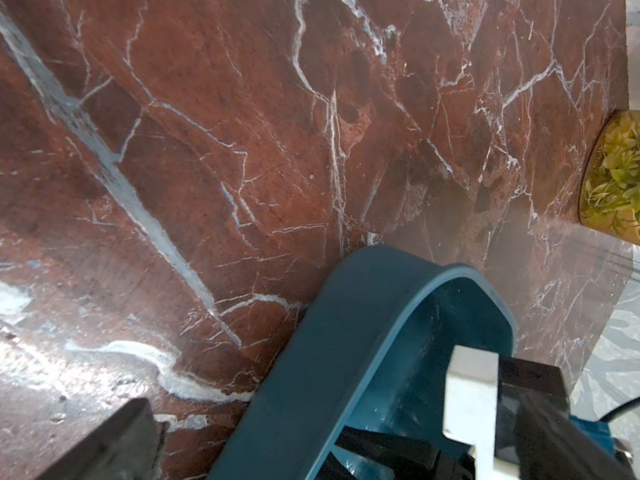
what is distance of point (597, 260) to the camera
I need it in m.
Roughly 0.557 m from the viewpoint.
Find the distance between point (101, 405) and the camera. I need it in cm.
I'd estimate 16.5 cm.
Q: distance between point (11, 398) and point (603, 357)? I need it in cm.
Somewhere around 95.9 cm.
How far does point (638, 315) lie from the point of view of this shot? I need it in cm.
About 75.4 cm from the camera.
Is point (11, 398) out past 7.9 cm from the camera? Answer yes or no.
yes
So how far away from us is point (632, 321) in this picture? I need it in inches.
Maybe 29.8 in.
